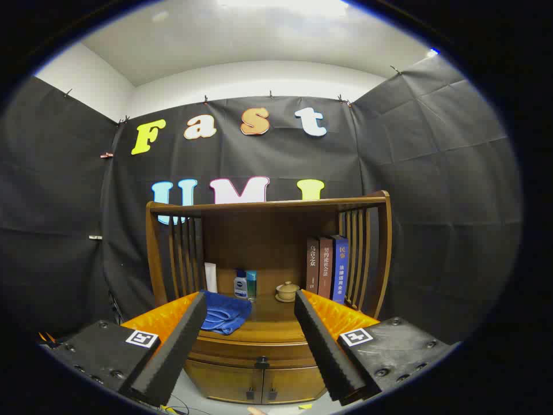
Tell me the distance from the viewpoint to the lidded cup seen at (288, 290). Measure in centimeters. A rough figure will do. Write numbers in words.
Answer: Fifty-eight centimetres.
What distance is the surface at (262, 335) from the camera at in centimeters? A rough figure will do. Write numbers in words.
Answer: Thirty-seven centimetres.
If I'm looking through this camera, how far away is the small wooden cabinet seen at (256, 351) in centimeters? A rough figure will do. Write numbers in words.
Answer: Thirty-two centimetres.
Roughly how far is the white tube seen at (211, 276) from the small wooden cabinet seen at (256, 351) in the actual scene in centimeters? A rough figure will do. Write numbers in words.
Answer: Thirty-seven centimetres.
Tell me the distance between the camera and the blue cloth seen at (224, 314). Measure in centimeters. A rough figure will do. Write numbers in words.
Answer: Forty centimetres.
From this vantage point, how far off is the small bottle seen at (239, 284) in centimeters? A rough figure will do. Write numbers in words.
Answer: Sixty-three centimetres.
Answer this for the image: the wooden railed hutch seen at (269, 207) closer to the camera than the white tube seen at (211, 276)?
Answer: Yes.
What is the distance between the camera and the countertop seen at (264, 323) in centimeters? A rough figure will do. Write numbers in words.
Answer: Forty-four centimetres.
